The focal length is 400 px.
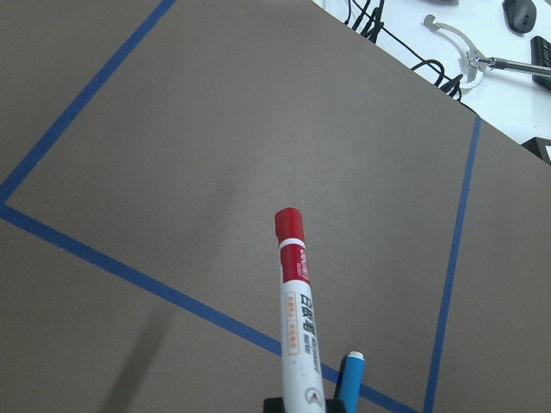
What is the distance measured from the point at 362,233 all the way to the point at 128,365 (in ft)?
0.793

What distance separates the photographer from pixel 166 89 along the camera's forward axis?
0.375 metres

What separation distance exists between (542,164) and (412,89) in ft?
0.753

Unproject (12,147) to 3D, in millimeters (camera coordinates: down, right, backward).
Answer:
(-46, -201, -305)

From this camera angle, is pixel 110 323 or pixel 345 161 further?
pixel 345 161

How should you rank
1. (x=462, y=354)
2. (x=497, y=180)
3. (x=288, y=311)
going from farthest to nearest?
1. (x=497, y=180)
2. (x=462, y=354)
3. (x=288, y=311)

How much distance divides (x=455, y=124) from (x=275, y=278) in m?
0.340

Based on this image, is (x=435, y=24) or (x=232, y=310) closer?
(x=232, y=310)

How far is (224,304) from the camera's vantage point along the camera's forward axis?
32.3cm

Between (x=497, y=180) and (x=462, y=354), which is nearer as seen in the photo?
(x=462, y=354)

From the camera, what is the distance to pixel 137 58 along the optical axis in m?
0.375

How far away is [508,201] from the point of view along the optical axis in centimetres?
50.8

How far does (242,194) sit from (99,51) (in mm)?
183

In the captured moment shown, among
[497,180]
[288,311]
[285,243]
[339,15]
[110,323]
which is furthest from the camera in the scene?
[339,15]

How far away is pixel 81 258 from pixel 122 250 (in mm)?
29

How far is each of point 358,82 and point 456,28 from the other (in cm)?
43.6

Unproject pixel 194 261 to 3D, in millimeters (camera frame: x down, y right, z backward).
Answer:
(43, -66, -327)

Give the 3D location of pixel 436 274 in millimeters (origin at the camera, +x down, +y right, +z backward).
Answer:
(70, 168, -419)

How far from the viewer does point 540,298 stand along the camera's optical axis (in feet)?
1.529

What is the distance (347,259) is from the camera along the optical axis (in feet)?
1.259

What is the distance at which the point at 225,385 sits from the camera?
301 millimetres

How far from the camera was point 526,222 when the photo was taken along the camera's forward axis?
1.663 ft

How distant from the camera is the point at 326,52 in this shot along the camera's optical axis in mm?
476
